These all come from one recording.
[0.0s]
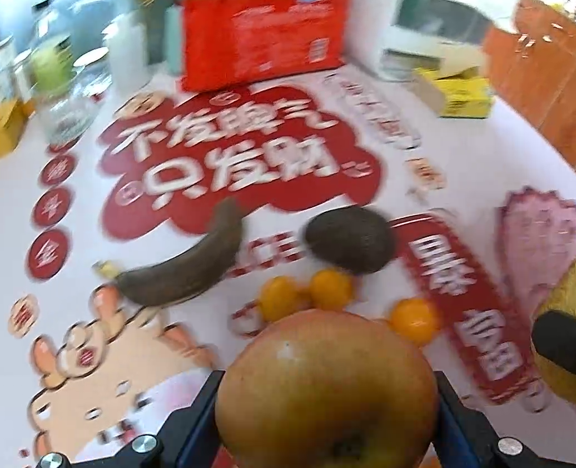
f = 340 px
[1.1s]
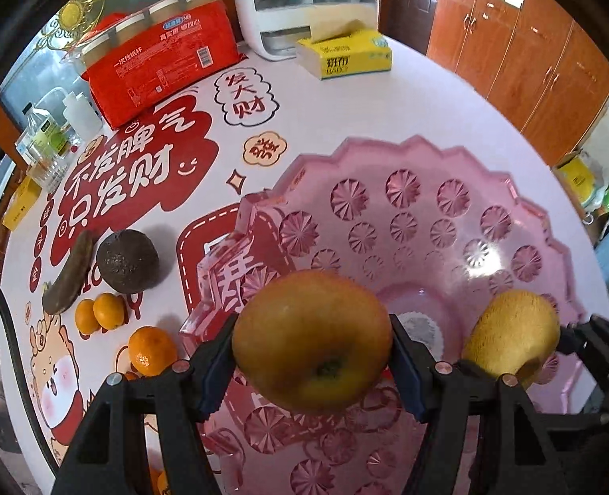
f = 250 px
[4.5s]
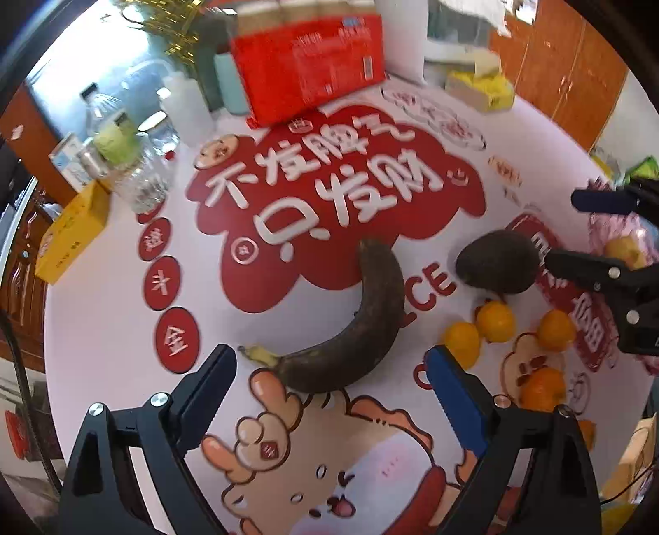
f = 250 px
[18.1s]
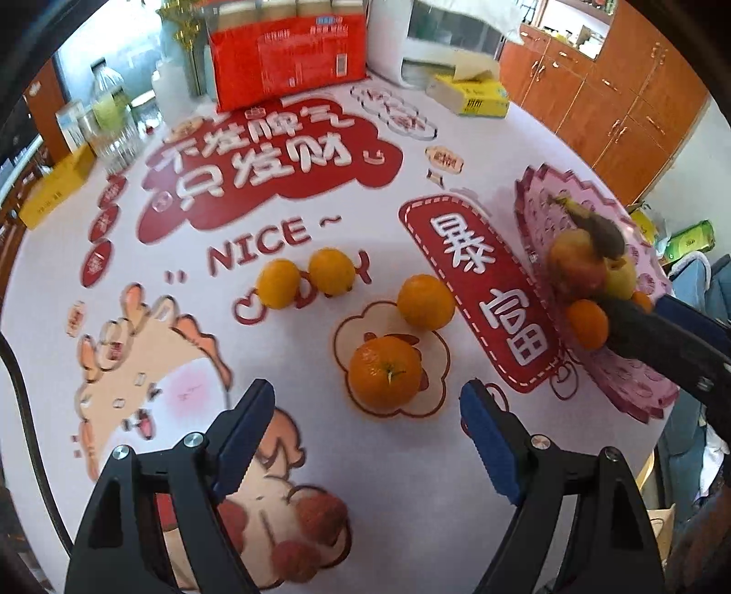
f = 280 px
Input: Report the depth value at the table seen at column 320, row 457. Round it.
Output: It's about 6 in away.
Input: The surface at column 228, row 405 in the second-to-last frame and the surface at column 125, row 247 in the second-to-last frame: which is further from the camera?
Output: The surface at column 125, row 247 in the second-to-last frame, by depth.
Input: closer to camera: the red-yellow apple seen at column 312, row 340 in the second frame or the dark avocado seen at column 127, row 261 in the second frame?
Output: The red-yellow apple is nearer.
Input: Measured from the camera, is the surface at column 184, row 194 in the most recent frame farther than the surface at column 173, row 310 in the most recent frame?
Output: yes
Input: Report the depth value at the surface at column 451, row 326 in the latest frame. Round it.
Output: About 8 in from the camera.
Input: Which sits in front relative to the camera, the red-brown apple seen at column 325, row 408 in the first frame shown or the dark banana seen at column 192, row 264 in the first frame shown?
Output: The red-brown apple is the nearer one.
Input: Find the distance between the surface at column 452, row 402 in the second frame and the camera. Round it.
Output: About 2 in from the camera.
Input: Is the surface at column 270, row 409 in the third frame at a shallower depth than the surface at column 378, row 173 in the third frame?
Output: yes
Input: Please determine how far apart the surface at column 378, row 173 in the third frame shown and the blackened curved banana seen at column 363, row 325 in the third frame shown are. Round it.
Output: roughly 7 in
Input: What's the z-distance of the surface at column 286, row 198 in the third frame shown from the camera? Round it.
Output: Roughly 10 in from the viewpoint.
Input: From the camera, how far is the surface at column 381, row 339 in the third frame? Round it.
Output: That's 6 in.
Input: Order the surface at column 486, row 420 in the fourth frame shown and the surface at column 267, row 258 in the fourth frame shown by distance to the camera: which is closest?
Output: Should be the surface at column 486, row 420 in the fourth frame shown.
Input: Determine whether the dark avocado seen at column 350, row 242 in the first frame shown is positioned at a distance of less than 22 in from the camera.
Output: yes
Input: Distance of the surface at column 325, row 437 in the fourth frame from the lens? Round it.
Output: 7 in or so.
